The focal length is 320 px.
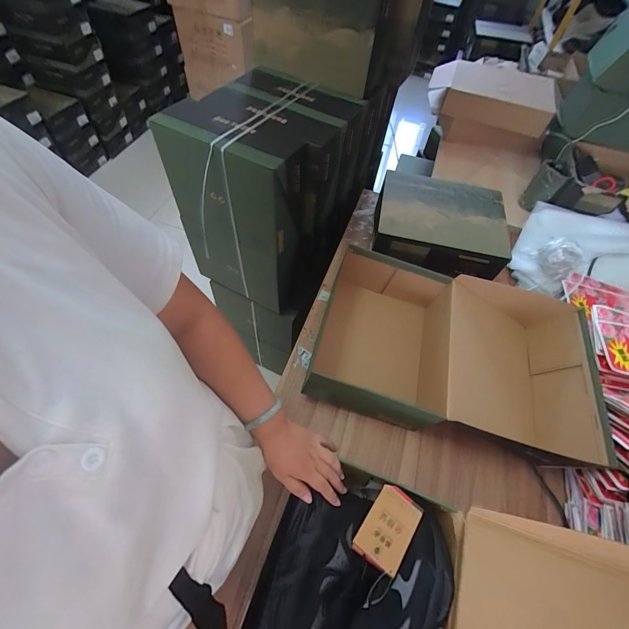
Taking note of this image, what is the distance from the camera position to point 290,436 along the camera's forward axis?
468 millimetres

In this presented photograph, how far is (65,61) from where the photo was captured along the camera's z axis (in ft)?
6.173

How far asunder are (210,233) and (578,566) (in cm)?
96.4

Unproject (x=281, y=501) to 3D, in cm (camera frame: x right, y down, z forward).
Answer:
(-5.9, 33.9, 58.3)

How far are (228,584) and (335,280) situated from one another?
0.631 m

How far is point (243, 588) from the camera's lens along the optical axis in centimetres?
51.0

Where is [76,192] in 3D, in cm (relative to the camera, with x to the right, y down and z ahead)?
(-17.8, -9.1, 24.1)

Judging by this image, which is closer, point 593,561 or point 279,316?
point 593,561

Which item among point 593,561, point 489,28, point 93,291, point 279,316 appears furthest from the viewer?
point 489,28

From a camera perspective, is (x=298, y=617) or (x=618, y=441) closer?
(x=298, y=617)

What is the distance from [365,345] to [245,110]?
2.247 feet

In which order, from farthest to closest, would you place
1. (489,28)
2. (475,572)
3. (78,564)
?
(489,28)
(475,572)
(78,564)

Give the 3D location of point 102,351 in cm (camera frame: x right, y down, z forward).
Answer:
(-13.7, 2.4, 20.7)

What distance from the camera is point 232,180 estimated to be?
2.315 feet

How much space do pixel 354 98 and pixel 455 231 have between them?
425 mm

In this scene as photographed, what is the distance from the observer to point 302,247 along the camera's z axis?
0.934m

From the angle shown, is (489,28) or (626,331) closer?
(626,331)

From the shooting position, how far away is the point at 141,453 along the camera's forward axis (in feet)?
0.689

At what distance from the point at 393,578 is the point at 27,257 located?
53.6 centimetres

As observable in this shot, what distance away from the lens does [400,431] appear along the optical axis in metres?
0.659

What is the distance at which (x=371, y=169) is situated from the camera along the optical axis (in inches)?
42.79

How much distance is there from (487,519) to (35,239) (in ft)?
1.987

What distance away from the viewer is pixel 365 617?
412 millimetres
